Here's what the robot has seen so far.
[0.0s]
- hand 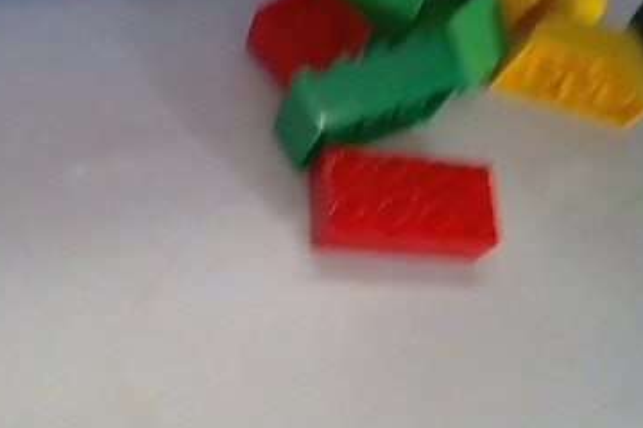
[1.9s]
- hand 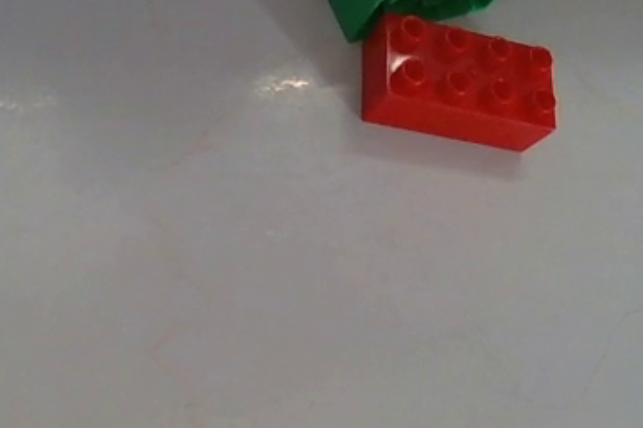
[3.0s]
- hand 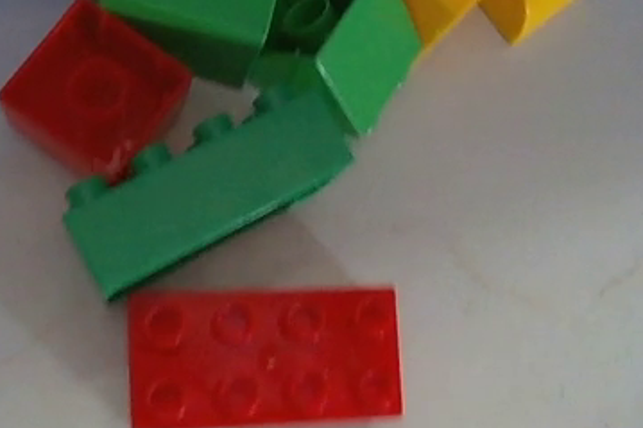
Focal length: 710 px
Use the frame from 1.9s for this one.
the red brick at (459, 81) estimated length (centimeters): 6.6
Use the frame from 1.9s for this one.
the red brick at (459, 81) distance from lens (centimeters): 22.8
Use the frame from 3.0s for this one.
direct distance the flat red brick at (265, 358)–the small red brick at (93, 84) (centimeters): 7.2
